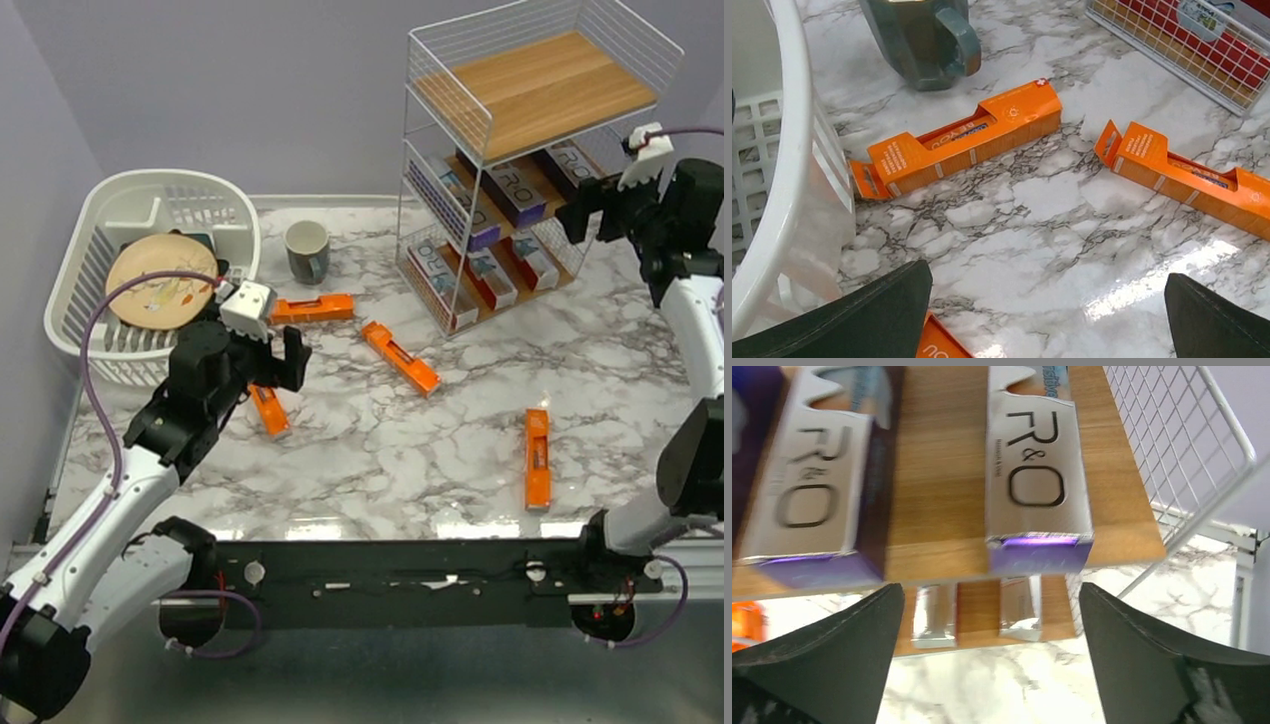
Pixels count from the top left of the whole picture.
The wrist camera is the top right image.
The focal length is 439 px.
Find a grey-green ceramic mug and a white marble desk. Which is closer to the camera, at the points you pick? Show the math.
Grey-green ceramic mug: pixel (912, 12), depth: about 30.6 cm
White marble desk: pixel (1069, 256), depth: about 35.7 cm
Comparison: 30.6 < 35.7
Closer to the camera: grey-green ceramic mug
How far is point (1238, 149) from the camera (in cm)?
41.0
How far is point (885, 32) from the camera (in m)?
0.329
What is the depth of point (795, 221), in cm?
18.6
